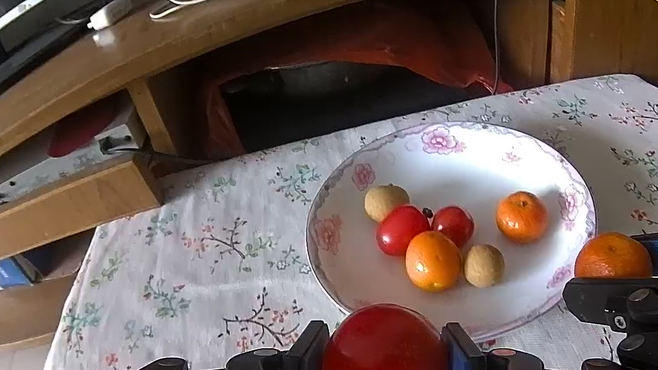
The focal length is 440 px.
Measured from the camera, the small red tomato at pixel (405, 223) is 26.9 cm away.
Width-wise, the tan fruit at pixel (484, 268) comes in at 2.3 cm.
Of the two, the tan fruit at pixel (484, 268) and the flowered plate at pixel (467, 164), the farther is the flowered plate.
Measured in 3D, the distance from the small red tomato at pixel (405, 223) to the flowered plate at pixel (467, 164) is 8.7 cm.
